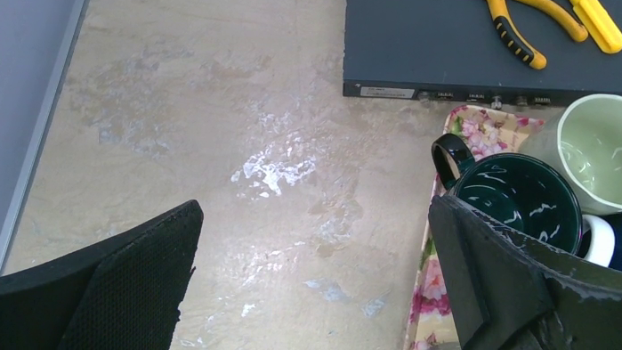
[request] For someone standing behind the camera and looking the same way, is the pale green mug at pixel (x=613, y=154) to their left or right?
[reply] right
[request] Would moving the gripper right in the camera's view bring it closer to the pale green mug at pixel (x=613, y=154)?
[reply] yes
